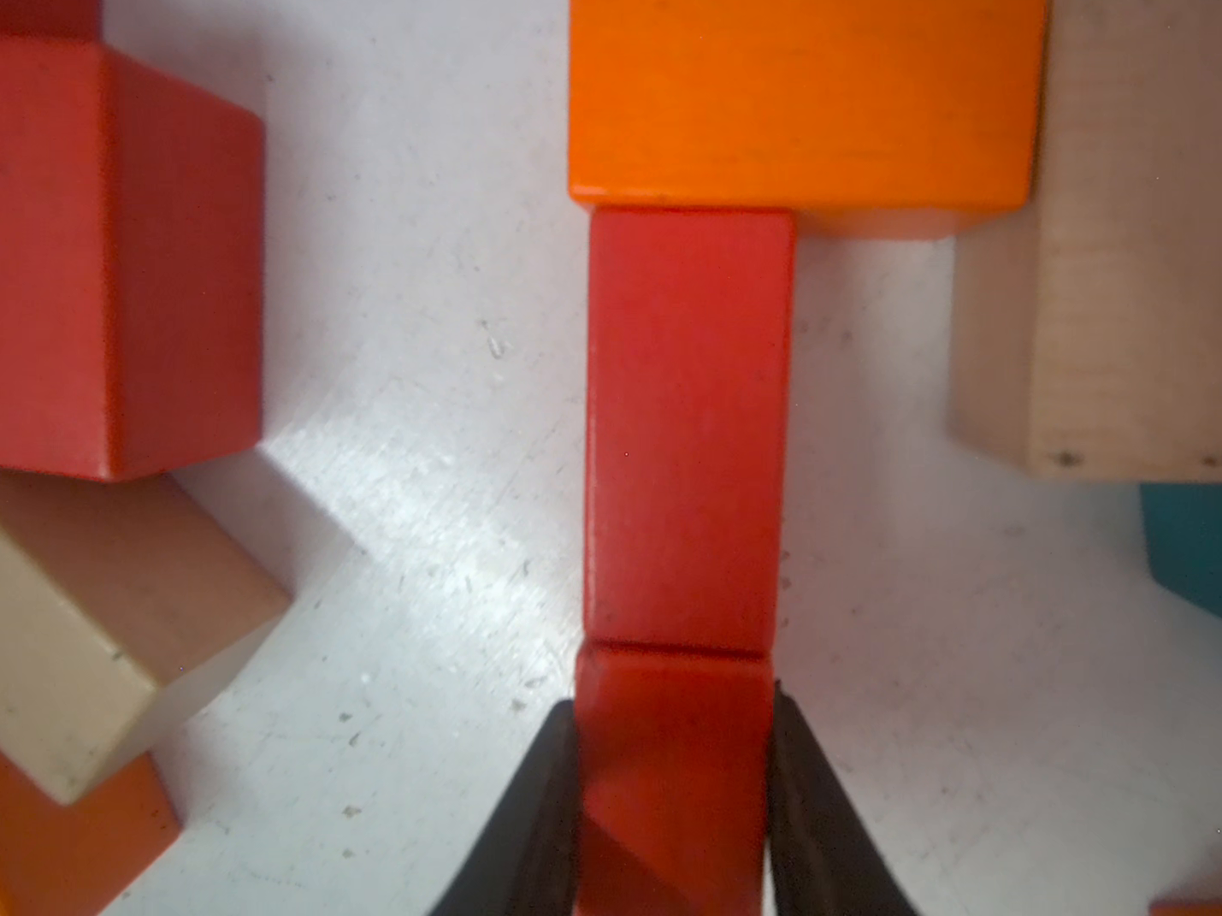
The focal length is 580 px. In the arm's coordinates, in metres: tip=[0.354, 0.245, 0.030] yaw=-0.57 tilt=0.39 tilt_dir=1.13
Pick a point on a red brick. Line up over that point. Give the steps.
Red brick: at (677, 777)
Where the gripper would land: (685, 730)
Error right in the image ≈ 0.000 m
Error up in the image ≈ 0.002 m
Image right, in the arm's axes = (cos(yaw), sin(yaw)) = (cos(-0.57), sin(-0.57)) = (0.842, -0.540)
Image up, in the arm's axes = (-sin(yaw), cos(yaw)) = (0.540, 0.842)
Move = error right * image right + error up * image up = 0.000 * (0.842, -0.540) + 0.002 * (0.540, 0.842) = (0.001, 0.002) m
Target = tip + move = (0.354, 0.245) + (0.001, 0.002) = (0.355, 0.247) m
Distance to move = sqrt(0.001^2 + 0.002^2) = 0.002 m
Lined up already (within 0.02 m)? 0.002 < 0.02, so yes
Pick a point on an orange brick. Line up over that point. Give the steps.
Orange brick: at (799, 68)
Where the gripper would land: (685, 730)
Error right in the image ≈ 0.015 m
Error up in the image ≈ 0.092 m
Image right, in the arm's axes = (cos(yaw), sin(yaw)) = (cos(-0.57), sin(-0.57)) = (0.842, -0.540)
Image up, in the arm's axes = (-sin(yaw), cos(yaw)) = (0.540, 0.842)
Move = error right * image right + error up * image up = 0.015 * (0.842, -0.540) + 0.092 * (0.540, 0.842) = (0.062, 0.069) m
Target = tip + move = (0.354, 0.245) + (0.062, 0.069) = (0.416, 0.314) m
Distance to move = sqrt(0.062^2 + 0.069^2) = 0.093 m
Lined up already (within 0.02 m)? 0.093 >= 0.02, so no
